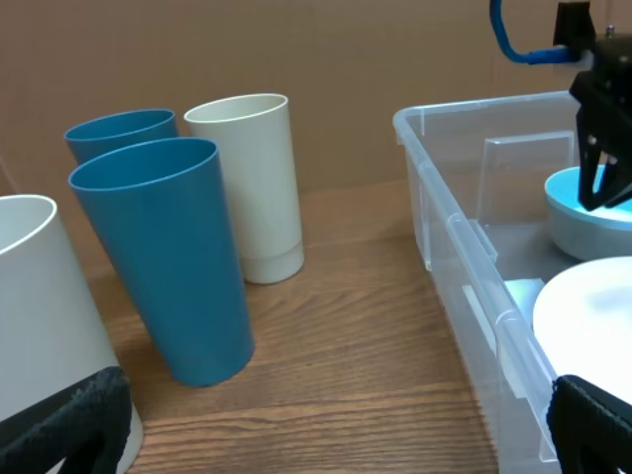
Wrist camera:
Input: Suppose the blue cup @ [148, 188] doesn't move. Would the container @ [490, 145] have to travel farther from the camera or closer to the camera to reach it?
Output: closer
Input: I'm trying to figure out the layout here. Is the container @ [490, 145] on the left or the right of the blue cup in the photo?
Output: right
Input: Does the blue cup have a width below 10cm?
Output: yep
